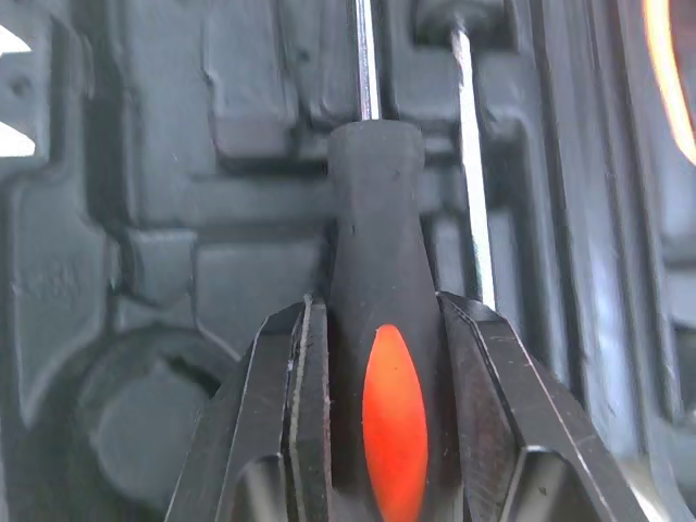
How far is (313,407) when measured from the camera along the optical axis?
6.2 centimetres

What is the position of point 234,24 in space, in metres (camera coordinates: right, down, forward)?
(-0.029, -0.063, 0.111)

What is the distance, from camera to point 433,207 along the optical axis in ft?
0.357

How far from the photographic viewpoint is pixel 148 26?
0.113 metres

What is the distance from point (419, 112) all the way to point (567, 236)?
4.8cm

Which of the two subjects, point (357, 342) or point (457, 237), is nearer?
point (357, 342)

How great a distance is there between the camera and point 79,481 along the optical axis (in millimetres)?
96

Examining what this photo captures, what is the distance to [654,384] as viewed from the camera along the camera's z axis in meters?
0.097

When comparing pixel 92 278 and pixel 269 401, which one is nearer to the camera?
pixel 269 401

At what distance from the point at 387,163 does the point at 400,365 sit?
40mm

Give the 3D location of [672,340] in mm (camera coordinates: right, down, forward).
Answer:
(78, 19, 98)

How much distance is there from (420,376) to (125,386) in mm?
71

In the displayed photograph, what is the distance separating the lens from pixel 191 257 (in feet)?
0.352

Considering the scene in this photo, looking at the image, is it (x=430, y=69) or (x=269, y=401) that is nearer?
(x=269, y=401)

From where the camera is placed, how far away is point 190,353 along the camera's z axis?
0.102 metres

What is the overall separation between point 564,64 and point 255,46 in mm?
80

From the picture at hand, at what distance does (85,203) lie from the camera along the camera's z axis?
10.3cm

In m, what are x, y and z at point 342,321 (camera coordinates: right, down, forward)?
(-0.001, 0.012, 0.084)

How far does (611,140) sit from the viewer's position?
102 millimetres

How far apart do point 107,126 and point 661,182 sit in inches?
5.51
